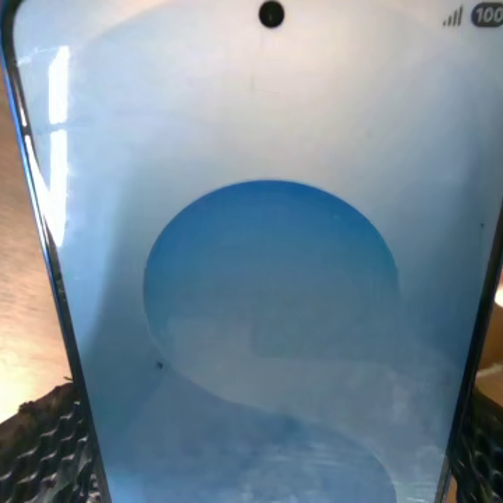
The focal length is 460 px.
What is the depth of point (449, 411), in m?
0.087
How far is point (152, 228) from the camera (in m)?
0.074
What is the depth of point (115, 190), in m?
0.072
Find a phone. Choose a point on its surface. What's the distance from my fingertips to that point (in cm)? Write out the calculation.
Where the fingertips would meet: at (277, 413), depth ~ 9.5 cm
Phone: at (275, 141), depth ~ 6.9 cm
Forward = object depth - fingertip depth = 6.9 - 9.5 = -2.6 cm
Right of the fingertips ~ 0.0 cm
Down from the fingertips ~ -5.0 cm
Total distance = sqrt(forward**2 + right**2 + down**2) = sqrt((-2.6)**2 + 0.0**2 + (-5.0)**2) = 5.6 cm
